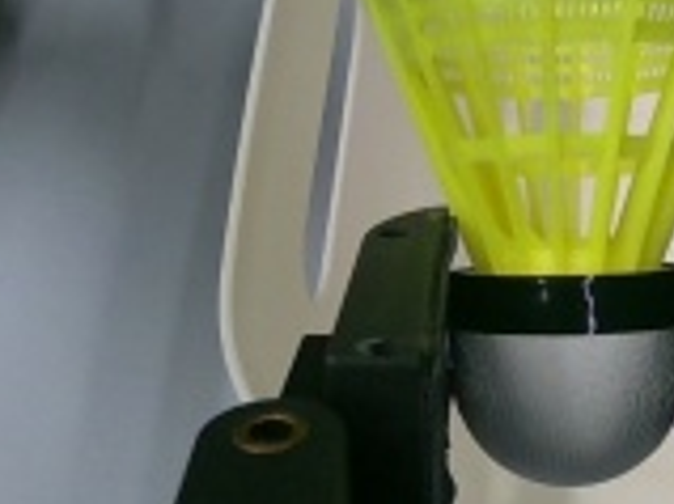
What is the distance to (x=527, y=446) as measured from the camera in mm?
87

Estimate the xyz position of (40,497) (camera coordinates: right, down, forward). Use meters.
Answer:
(-0.088, 0.074, 0.299)

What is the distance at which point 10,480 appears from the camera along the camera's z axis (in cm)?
30.3

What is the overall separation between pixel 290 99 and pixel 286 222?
0.076 feet

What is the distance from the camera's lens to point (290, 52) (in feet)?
0.576

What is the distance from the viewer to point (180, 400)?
303 mm

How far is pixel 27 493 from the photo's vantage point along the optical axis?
30.1cm

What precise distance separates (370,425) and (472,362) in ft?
0.057

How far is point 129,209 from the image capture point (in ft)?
1.084

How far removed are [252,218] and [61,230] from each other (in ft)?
0.626

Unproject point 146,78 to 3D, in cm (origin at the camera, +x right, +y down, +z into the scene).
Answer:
(-6.8, -6.4, 34.8)

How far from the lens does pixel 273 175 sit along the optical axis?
168 mm

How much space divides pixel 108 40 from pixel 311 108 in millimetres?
194

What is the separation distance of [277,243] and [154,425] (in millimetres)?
151

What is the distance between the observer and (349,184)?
0.222m

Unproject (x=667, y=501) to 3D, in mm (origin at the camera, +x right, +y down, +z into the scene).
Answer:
(96, 73, 259)

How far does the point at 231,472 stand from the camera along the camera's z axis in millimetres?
66

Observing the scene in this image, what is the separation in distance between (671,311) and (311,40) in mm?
117
